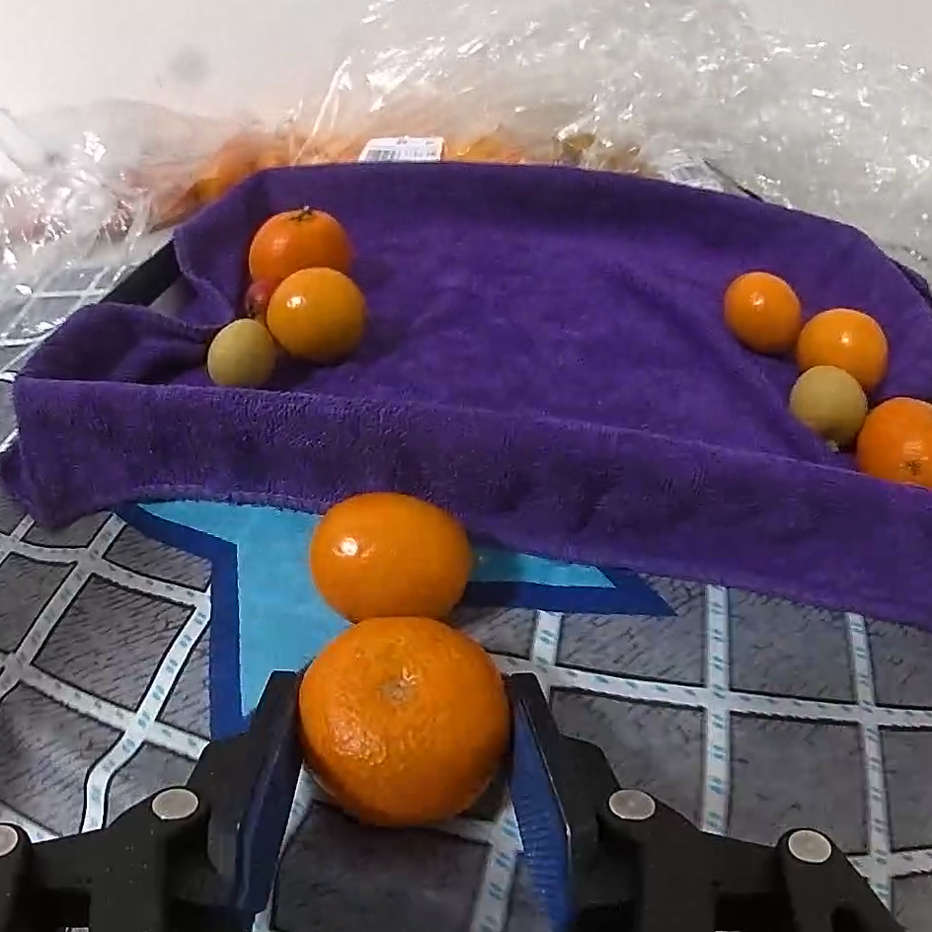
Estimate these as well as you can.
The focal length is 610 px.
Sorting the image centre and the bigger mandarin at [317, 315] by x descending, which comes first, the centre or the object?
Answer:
the centre
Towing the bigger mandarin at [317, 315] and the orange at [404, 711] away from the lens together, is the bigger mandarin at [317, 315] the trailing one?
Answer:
no
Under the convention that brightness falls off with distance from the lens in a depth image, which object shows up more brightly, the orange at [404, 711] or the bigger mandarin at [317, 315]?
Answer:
the orange
